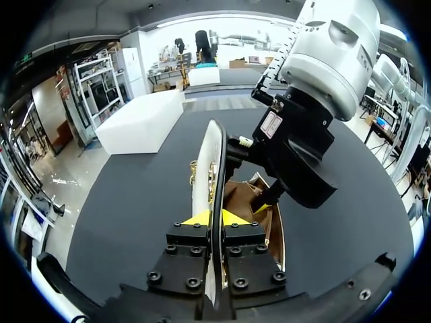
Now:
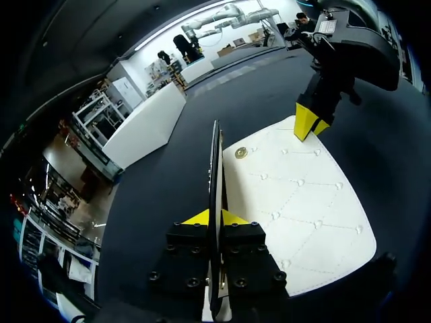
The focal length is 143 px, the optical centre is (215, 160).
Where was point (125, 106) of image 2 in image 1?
[124, 77]
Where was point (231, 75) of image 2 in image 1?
[233, 102]
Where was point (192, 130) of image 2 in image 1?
[181, 150]
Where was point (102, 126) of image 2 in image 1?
[95, 87]
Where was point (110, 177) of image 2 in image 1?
[84, 141]
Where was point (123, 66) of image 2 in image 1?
[139, 37]
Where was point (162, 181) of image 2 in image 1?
[147, 188]
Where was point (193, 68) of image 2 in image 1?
[201, 72]
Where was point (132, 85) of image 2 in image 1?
[138, 59]
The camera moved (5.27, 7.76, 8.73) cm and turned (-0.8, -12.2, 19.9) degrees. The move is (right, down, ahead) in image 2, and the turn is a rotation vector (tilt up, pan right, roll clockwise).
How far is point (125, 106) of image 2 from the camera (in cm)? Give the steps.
Match in image 1: (124, 77)
Lens distortion: too large to triangulate
Depth by eye ≈ 363.9 cm
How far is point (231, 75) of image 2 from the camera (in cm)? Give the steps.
Match in image 1: (233, 102)
Lens distortion: too large to triangulate
Depth by eye ≈ 73.8 cm
